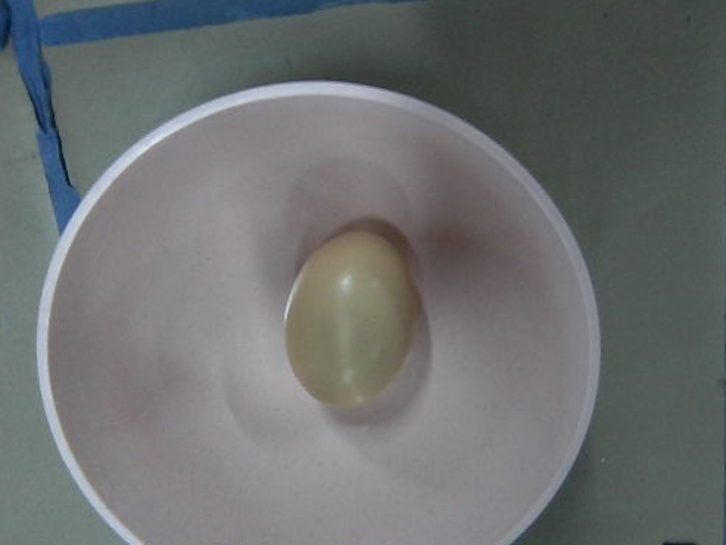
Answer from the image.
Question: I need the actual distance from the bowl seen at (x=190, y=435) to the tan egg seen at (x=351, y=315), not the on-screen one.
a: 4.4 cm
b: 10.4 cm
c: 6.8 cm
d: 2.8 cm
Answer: c

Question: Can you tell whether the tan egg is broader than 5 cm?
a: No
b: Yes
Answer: a

